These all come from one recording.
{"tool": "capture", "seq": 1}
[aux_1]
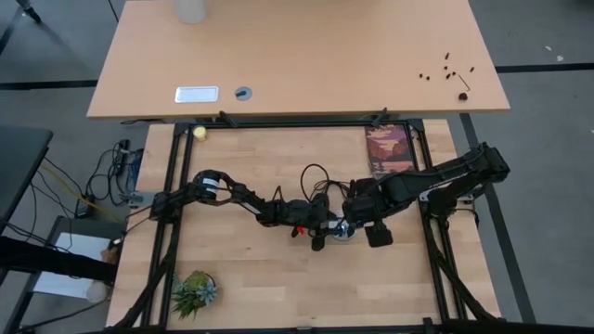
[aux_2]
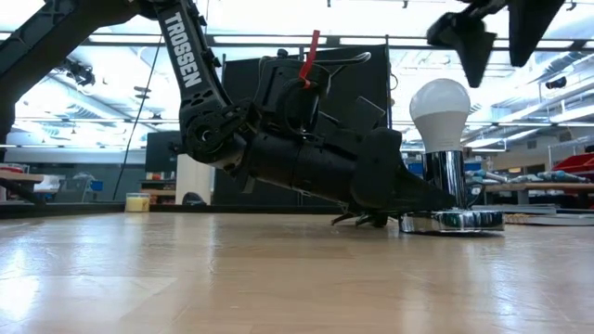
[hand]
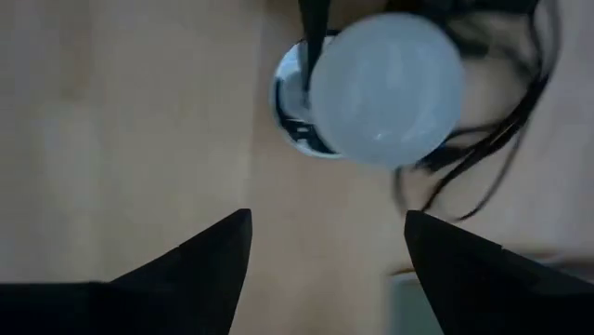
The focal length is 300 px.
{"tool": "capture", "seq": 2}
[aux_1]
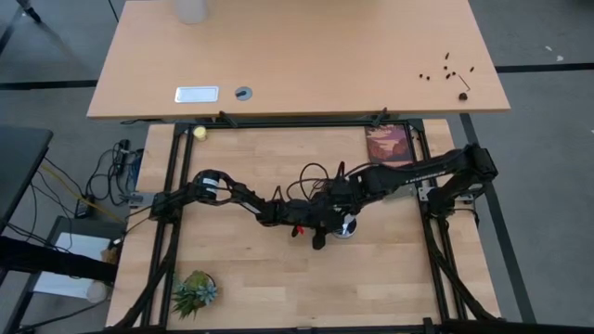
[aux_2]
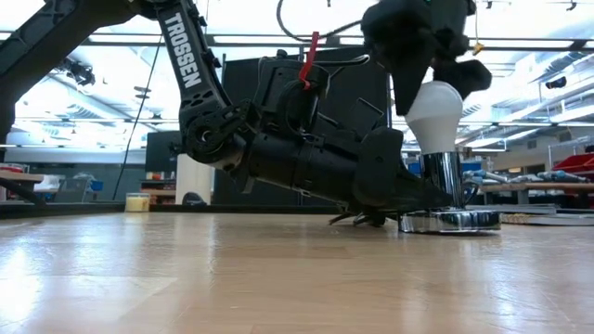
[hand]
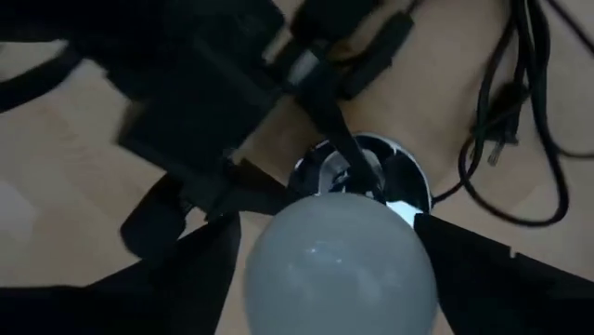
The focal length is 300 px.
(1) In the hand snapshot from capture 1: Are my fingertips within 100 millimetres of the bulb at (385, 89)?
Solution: yes
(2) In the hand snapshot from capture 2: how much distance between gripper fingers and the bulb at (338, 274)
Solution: 28 millimetres
